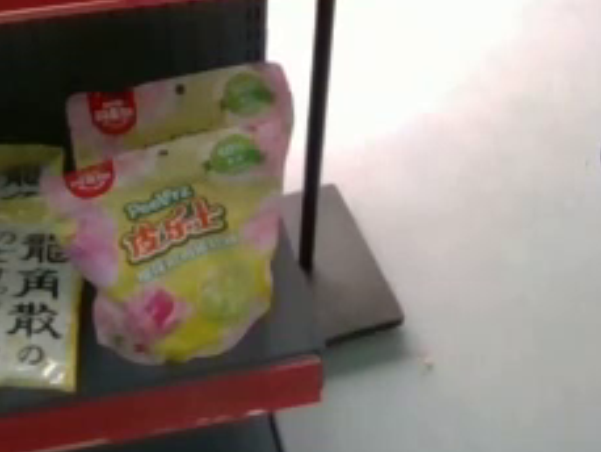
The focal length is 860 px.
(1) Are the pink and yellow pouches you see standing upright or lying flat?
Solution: Standing upright
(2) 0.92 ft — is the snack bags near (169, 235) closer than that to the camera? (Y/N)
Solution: N
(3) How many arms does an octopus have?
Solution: Eight
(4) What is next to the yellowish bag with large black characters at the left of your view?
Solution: Pink and yellow pouches
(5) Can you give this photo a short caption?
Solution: Snack bags on a store-style shelf
